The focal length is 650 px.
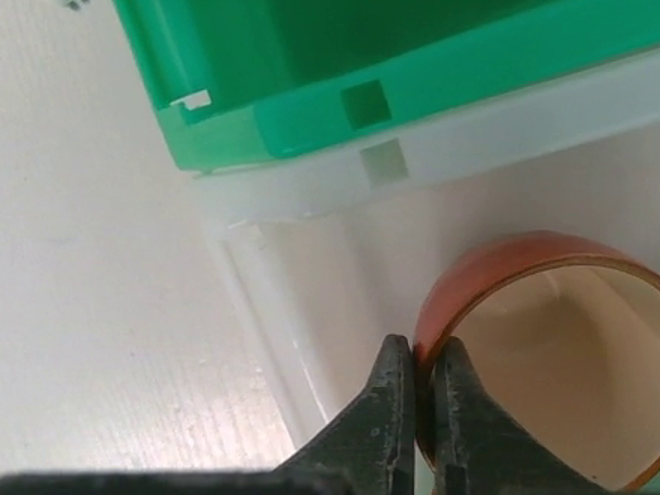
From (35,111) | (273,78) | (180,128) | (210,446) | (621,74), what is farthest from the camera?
(210,446)

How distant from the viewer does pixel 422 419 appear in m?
0.093

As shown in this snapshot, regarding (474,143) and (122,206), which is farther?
(122,206)

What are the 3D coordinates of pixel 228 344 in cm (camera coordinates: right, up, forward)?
(-3.1, -3.1, 21.0)

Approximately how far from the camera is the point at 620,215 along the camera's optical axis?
174mm

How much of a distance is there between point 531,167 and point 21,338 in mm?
170

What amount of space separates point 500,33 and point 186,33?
2.76 inches

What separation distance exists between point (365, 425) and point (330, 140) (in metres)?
0.046

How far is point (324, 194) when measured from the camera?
111 mm

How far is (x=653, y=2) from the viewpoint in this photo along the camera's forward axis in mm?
92

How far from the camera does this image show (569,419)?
150 millimetres

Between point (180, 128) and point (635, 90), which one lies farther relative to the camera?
point (180, 128)

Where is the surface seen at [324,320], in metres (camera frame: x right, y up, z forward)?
(-0.001, -0.020, 0.178)

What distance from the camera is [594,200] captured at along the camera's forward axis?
175 mm

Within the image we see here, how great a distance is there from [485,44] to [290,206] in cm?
4.2

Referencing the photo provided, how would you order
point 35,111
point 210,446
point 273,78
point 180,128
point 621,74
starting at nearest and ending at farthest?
1. point 621,74
2. point 180,128
3. point 273,78
4. point 35,111
5. point 210,446

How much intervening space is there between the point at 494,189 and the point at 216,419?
4.64 inches

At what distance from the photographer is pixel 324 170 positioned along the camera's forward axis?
0.109 m

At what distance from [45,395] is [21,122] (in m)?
0.089

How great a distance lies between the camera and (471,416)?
93 mm

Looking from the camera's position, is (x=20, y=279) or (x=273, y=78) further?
(x=20, y=279)

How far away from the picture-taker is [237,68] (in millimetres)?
151

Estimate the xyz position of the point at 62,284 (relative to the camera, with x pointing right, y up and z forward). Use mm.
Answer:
(-82, -12, 215)
